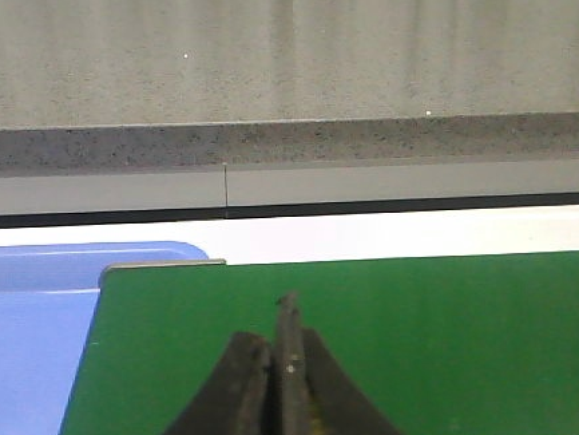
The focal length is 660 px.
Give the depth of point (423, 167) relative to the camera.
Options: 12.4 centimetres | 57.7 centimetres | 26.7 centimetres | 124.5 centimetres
57.7 centimetres
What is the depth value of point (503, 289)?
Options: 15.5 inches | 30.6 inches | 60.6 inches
15.5 inches
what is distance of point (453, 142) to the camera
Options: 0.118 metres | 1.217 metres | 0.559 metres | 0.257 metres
0.559 metres
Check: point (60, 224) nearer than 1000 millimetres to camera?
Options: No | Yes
Yes
